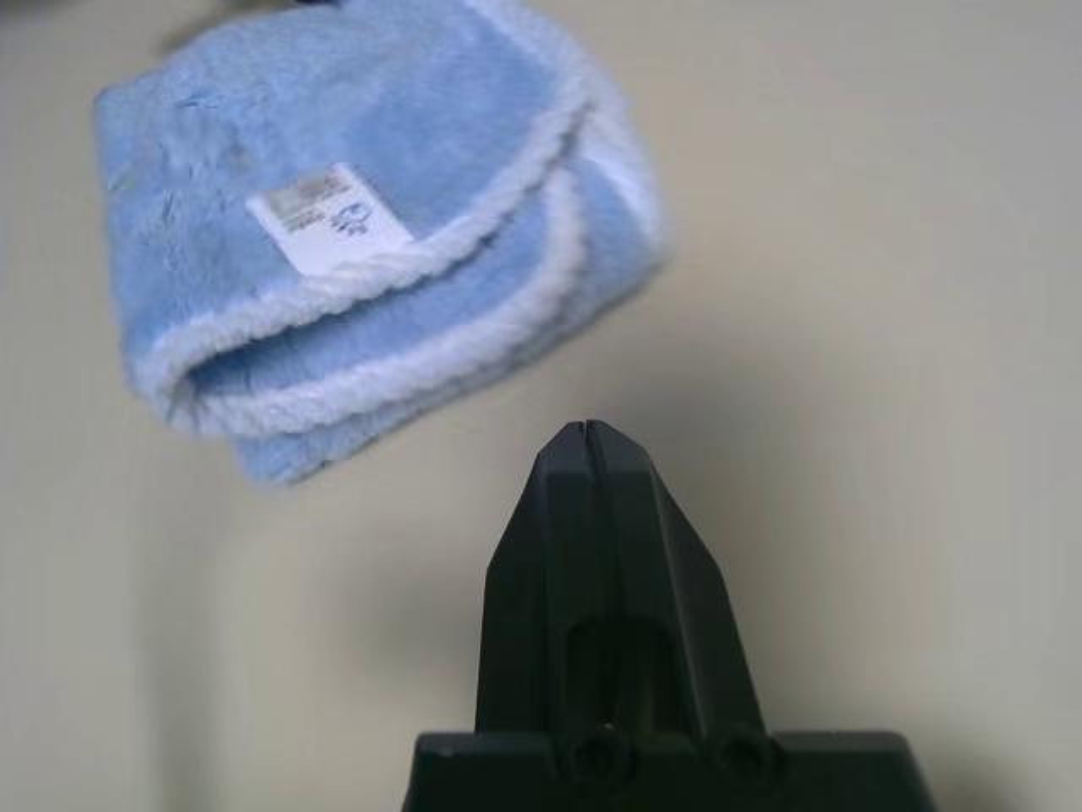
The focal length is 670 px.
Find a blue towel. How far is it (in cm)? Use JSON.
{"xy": [377, 198], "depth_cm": 15.1}
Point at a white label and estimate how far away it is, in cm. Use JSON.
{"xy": [328, 220], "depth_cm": 14.7}
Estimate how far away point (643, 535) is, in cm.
8.8
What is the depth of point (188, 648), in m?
0.149
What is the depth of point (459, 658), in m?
0.139
